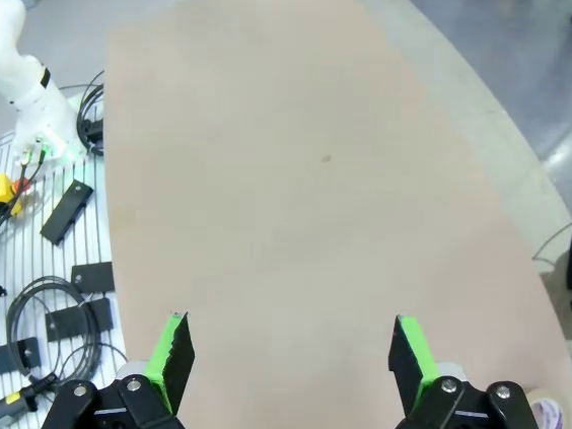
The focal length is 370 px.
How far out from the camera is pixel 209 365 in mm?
435

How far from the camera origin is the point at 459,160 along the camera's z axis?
548 millimetres

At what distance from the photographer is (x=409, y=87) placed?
2.036ft

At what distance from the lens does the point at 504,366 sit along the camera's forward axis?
40.6 centimetres

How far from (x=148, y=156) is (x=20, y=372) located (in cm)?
50.1

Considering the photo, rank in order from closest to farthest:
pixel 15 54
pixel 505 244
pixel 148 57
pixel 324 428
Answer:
pixel 324 428
pixel 505 244
pixel 15 54
pixel 148 57

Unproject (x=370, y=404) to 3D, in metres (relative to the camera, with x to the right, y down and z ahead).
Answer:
(0.106, 0.232, 0.404)

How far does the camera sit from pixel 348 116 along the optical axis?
595mm

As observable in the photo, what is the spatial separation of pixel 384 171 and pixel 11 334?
77.2cm

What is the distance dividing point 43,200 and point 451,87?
1.939 meters

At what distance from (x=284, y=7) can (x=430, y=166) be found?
0.501m

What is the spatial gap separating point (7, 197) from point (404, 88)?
0.878 m

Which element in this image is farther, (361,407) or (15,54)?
(15,54)

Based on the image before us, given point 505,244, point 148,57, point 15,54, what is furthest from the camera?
point 148,57

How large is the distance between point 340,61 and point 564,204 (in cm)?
155.2

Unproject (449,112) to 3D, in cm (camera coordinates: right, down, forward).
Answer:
(84.4, -52.6, 171.9)

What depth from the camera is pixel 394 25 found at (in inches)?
80.43

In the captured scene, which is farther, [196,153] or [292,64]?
[292,64]

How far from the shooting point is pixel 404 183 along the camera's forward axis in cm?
53.5

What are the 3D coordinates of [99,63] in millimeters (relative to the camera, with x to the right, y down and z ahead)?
(-1185, -977, 2016)

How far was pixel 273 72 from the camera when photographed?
0.652 metres

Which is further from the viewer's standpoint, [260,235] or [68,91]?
[68,91]

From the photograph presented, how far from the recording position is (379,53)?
0.665 m
